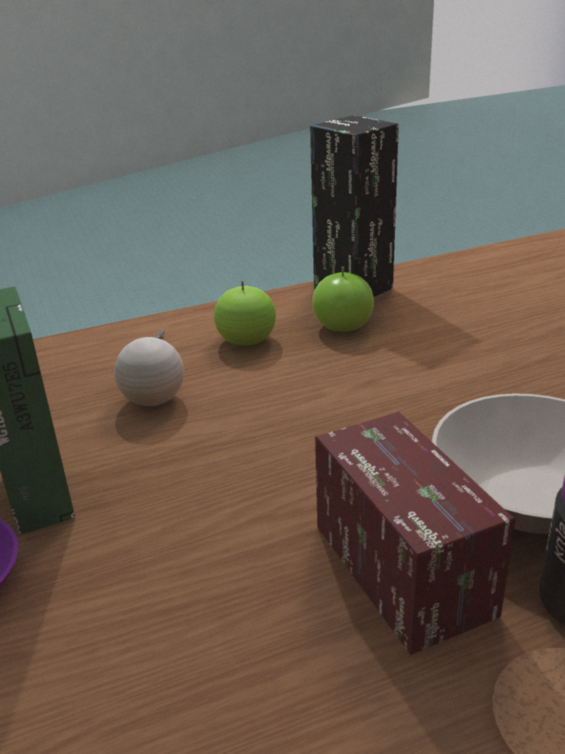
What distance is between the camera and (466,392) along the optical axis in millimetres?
724

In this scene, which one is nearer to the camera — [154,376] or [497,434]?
[497,434]

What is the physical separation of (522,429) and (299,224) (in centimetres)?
297.3

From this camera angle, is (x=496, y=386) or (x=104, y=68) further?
(x=104, y=68)

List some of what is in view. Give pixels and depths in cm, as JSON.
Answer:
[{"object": "ball", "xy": [148, 371], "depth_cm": 68.6}]

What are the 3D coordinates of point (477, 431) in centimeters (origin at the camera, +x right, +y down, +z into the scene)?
(15.9, 4.5, 62.4)

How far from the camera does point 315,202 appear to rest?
2.886 ft

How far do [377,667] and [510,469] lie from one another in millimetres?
222

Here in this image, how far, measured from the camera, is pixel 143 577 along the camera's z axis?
535mm

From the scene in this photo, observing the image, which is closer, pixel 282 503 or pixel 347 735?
pixel 347 735

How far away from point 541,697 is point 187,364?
0.477m

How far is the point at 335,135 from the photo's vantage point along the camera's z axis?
2.678 ft

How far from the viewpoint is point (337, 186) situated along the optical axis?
84.3 cm

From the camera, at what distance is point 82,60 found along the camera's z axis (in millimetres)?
3928

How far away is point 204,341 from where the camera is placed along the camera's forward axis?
0.835 meters

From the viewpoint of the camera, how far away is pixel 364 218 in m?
0.850

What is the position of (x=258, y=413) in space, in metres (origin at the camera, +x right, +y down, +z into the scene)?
(-0.022, 0.034, 0.708)

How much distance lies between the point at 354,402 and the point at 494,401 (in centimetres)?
13.9
